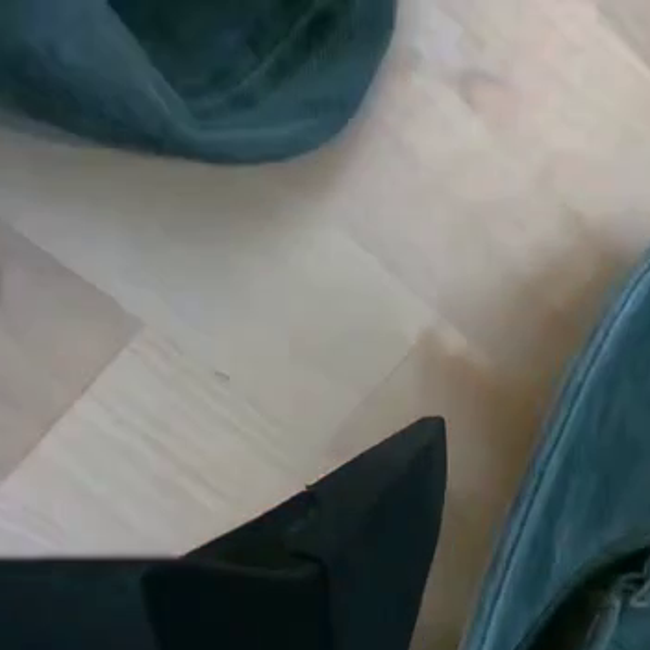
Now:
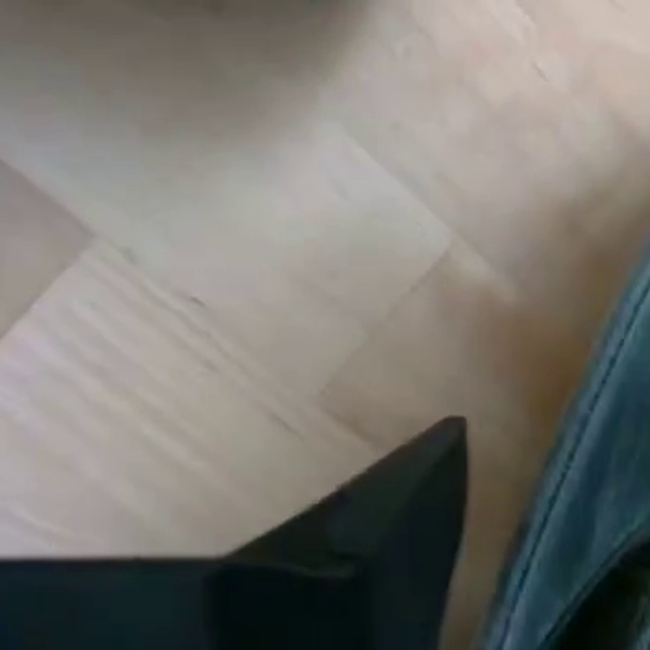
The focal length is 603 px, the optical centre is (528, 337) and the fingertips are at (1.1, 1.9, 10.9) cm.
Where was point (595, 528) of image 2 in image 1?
[555, 557]
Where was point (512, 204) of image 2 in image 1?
[482, 286]
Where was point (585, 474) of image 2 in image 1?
[544, 513]
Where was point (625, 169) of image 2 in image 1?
[576, 249]
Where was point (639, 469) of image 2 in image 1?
[591, 508]
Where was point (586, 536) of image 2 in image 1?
[547, 563]
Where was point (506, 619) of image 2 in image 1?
[483, 633]
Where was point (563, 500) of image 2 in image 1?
[527, 536]
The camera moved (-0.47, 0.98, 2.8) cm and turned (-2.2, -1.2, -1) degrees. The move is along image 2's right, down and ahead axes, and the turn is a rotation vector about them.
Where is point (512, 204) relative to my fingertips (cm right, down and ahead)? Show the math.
In image 1: (482, 286)
Lens distortion: small
Corrected for the turn = (482, 286) rotated by (2.2, 1.2, 1) degrees = (496, 262)
Parallax in y = 262 - 204 = 58 px
Pixels from centre = 262 - 337 = -75 px
Depth = (focal length * move down - pixels from centre * move ahead) / parallax = (603 * 0.98 - (-75) * 2.8) / 58 = (590.94 - (-210)) / 58 = 800.94 / 58 = 13.8 cm
Right of the camera = (x - centre x) * depth / focal length = (512 - 528) * 13.8 / 603 = -0.4 cm
Down from the camera = (y - centre y) * depth / focal length = (204 - 337) * 13.8 / 603 = -3.0 cm
From the fingertips = (right, down, depth) - fingertips = (-0.4, -3.0, 13.8) - (1.1, 1.9, 10.9) = (-1.5, -4.9, 2.9) cm
Between the fingers? no
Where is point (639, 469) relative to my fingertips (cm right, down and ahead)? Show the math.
In image 1: (591, 508)
Lens distortion: small
Corrected for the turn = (591, 508) rotated by (2.2, 1.2, 1) degrees = (600, 485)
Parallax in x = 600 - 639 = -39 px
Pixels from centre = 600 - 528 = 72 px
Depth = (focal length * move right - pixels from centre * move ahead) / parallax = (603 * (-0.47) - 72 * 2.8) / (-39) = (-283.41 - 201.6) / (-39) = -485.01 / (-39) = 12.4 cm
Right of the camera = (x - centre x) * depth / focal length = (639 - 528) * 12.4 / 603 = 2.3 cm
Down from the camera = (y - centre y) * depth / focal length = (469 - 337) * 12.4 / 603 = 2.7 cm
From the fingertips = (right, down, depth) - fingertips = (2.3, 2.7, 12.4) - (1.1, 1.9, 10.9) = (1.2, 0.8, 1.5) cm
Between the fingers? maybe
